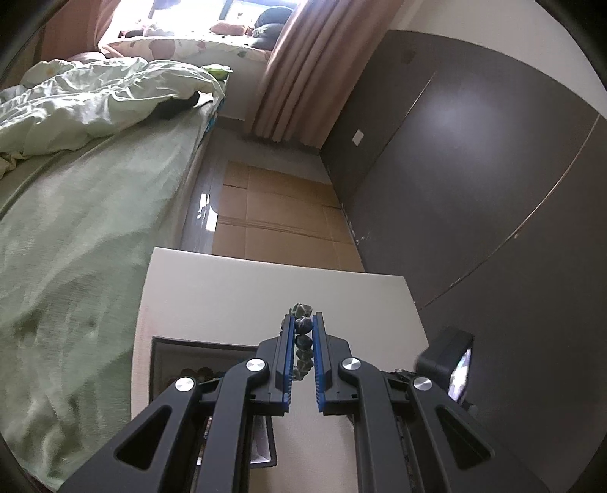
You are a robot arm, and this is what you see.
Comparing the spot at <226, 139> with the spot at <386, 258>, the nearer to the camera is the spot at <386, 258>.
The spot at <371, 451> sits 41 mm from the camera.
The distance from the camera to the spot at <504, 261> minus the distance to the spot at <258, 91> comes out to -686 mm.
